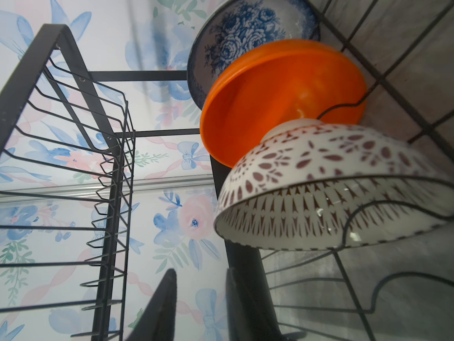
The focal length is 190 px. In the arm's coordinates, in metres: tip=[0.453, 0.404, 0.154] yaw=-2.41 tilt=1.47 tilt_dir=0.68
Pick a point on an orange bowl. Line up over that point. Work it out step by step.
Orange bowl: pixel (295, 95)
Where the gripper would land: (431, 254)
Offset right in the image ~ -0.079 m
Offset up in the image ~ 0.075 m
Image right, in the arm's axes = (cos(yaw), sin(yaw)) = (cos(-2.41), sin(-2.41)) = (-0.744, -0.668)
Image up, in the arm's axes = (-sin(yaw), cos(yaw)) = (0.668, -0.744)
Move = offset right * image right + offset up * image up = -0.079 * (-0.744, -0.668) + 0.075 * (0.668, -0.744) = (0.109, -0.003) m
New position = tip + move = (0.453, 0.404) + (0.109, -0.003) = (0.562, 0.401) m
Length of the move = sqrt(0.109**2 + (-0.003)**2) = 0.109 m
Lined up before the move (within 0.02 m)? 0.109 >= 0.02, so no
